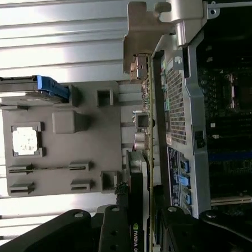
Please determine whether the gpu at pixel (x=136, y=181) is closer to the camera than the surface at (x=185, y=70). (Y/N)
Y
What is the distance between the camera and the surface at (x=82, y=217)? In mm, please. No need to be exact.
97
Which is farther away in this picture, the surface at (x=132, y=181) or the surface at (x=38, y=78)?
surface at (x=38, y=78)
What depth would a depth sensor at the camera report for the surface at (x=189, y=142)? In mm, please. No need to be exact.
267
How far is the surface at (x=55, y=92) from me, looking through this camera? In mm, please. No need to be exact.
307
Would you say the surface at (x=129, y=190) lies more than 60 mm from where the camera is? (Y/N)
Y
